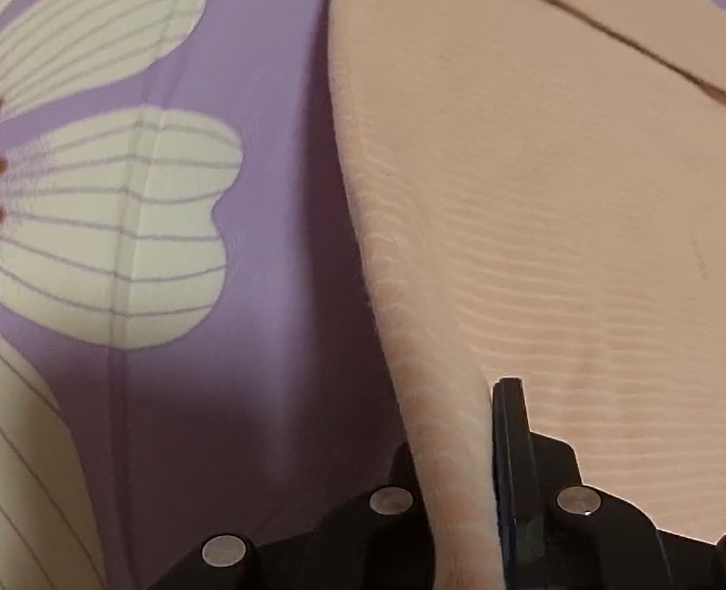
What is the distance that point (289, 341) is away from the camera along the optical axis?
5.62 inches

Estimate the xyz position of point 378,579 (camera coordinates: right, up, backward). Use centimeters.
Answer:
(0.0, -4.2, -7.4)

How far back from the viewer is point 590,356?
16.9 centimetres

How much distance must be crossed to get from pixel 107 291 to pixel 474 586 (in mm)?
109

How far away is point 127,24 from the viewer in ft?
0.523

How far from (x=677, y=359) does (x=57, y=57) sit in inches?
9.73

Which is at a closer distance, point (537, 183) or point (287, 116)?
point (287, 116)

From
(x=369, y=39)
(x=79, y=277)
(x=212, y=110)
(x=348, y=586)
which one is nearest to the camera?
(x=348, y=586)

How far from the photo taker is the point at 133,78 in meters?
0.153

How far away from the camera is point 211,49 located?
0.168 meters

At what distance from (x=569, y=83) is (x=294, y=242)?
15.5cm

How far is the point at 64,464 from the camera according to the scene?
0.364 feet

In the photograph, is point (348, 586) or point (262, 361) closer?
point (348, 586)

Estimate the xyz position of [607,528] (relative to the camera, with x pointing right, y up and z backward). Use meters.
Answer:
(0.035, -0.037, -0.072)

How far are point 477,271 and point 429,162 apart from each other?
40mm

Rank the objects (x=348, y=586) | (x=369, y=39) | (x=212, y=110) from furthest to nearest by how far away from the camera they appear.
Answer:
1. (x=369, y=39)
2. (x=212, y=110)
3. (x=348, y=586)

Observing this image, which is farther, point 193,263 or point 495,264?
point 495,264

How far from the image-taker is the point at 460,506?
8.0cm

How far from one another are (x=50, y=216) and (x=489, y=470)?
0.125 meters

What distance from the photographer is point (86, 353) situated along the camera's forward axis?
0.402ft

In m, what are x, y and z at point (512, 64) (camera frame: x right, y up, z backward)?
(0.062, 0.100, -0.215)

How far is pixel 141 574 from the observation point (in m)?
0.108

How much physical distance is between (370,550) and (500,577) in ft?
0.064
